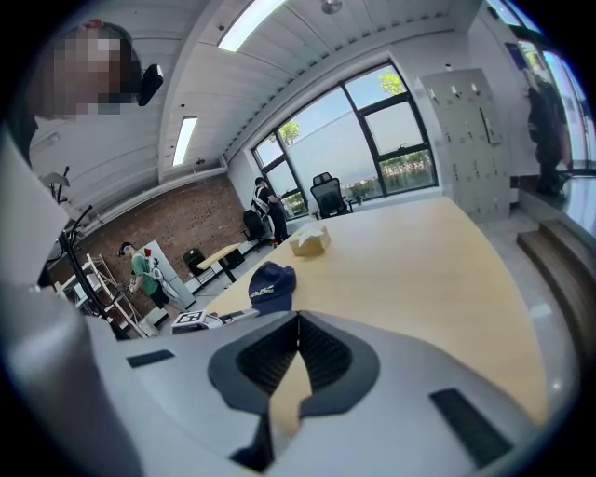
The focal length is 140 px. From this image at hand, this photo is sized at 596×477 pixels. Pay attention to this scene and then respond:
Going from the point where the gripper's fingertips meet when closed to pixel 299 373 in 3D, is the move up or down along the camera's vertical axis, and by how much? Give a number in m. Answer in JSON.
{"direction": "down", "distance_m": 0.184}

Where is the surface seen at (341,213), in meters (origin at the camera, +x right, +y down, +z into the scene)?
(0.678, -0.487, 2.264)

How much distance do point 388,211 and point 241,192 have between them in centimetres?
407.0

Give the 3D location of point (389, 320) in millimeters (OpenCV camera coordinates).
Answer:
(171, 147, 223)

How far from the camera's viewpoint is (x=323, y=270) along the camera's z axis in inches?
18.42

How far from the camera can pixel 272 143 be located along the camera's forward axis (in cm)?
286.1

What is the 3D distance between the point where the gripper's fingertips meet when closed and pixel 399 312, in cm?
24.8

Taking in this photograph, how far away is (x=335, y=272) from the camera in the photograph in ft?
1.423

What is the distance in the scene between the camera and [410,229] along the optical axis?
0.446 meters

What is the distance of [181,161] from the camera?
1844 mm

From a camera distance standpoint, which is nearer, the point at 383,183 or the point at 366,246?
the point at 366,246

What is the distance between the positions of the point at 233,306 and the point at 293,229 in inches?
123.43

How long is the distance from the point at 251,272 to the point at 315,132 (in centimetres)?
282.4

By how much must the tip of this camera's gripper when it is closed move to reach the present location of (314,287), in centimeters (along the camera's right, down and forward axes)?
(4.8, 8.1, 30.5)

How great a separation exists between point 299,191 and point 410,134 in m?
2.421

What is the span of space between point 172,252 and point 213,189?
6.489 feet

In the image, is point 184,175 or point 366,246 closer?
point 366,246

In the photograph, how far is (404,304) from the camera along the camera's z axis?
234mm

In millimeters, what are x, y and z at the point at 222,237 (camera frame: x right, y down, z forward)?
(-2146, -163, 3552)

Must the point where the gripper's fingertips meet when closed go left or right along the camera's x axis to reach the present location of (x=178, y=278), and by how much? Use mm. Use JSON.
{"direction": "left", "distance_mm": 2403}

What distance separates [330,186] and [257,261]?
2.183 metres

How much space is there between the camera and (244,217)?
384.3 cm

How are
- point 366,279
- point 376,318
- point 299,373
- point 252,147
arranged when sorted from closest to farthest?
point 299,373 → point 376,318 → point 366,279 → point 252,147

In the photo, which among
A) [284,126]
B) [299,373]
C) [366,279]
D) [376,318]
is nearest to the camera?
[299,373]

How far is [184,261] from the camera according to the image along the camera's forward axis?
277.0 cm

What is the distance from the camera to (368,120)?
1732mm

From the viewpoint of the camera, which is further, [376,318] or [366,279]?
[366,279]
